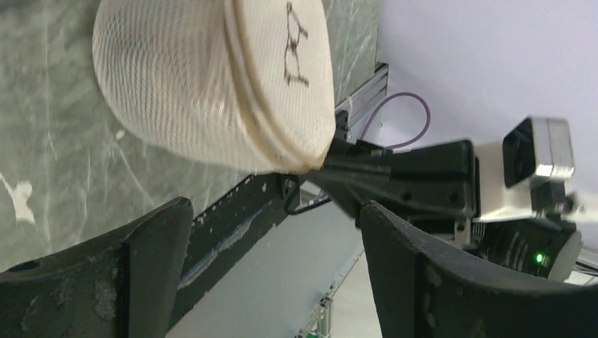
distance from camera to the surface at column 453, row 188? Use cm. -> Somewhere near 24.6 centimeters.
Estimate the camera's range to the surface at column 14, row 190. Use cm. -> 22.9 centimeters from the camera.
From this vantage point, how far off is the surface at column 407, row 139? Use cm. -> The camera is 78.9 centimeters from the surface at column 407, row 139.
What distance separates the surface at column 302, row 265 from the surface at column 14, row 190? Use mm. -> Roughly 532 millimeters.
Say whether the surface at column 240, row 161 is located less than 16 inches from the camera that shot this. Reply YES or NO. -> YES
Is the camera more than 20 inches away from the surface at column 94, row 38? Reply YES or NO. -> NO
